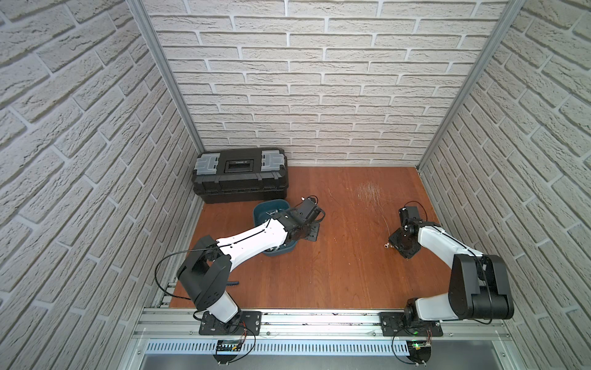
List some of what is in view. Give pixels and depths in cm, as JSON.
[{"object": "black plastic toolbox", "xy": [236, 174], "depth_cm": 94.8}, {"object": "aluminium frame rail", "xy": [278, 324], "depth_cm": 76.9}]
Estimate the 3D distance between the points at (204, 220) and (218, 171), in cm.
24.4
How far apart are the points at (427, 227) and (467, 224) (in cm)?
41.2
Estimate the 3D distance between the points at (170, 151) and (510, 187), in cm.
124.3
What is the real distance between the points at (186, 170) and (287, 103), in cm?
56.6
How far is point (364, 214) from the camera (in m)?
1.039
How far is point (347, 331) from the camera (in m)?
0.761
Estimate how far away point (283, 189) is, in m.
1.001
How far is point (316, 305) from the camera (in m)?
0.797
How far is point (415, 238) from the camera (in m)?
0.666
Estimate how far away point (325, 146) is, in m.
1.172
